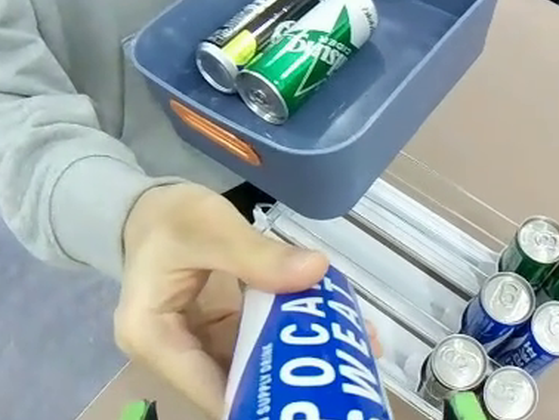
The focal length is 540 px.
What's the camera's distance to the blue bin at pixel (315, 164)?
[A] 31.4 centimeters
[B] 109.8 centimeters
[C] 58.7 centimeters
[A]
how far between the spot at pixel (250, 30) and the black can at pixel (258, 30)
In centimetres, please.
0.6 centimeters
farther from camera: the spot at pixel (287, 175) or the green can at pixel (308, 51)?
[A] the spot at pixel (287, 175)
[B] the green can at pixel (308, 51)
[B]
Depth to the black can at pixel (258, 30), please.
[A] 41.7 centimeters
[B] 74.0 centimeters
[A]
